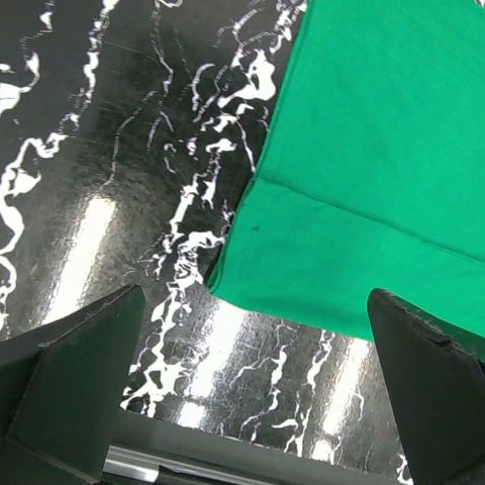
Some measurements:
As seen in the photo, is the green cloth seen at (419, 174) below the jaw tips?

No.

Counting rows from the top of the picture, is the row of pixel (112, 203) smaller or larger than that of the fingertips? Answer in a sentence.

The row number is smaller for pixel (112, 203).

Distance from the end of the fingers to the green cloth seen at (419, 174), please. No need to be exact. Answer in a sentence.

The distance separating the green cloth from the fingertips is 27 cm.

